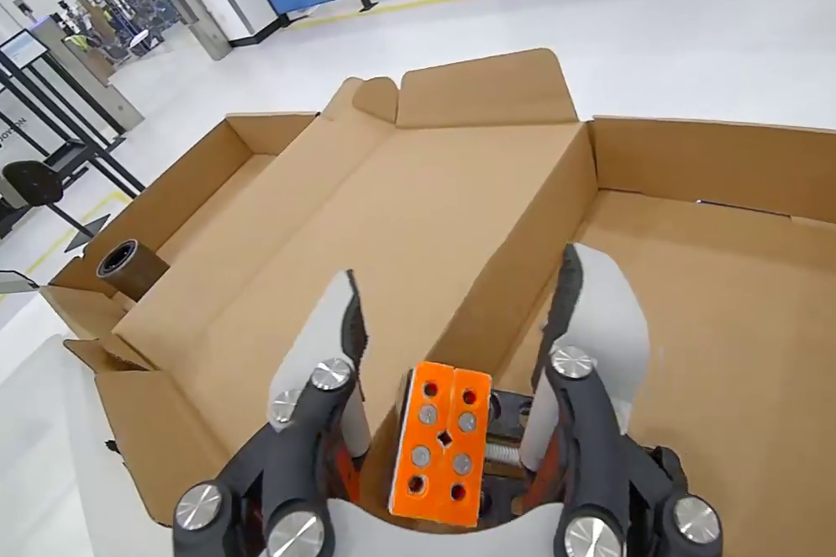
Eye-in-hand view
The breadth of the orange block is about 32 millimetres.
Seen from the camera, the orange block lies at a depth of 157 millimetres.
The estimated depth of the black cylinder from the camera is 407 millimetres.
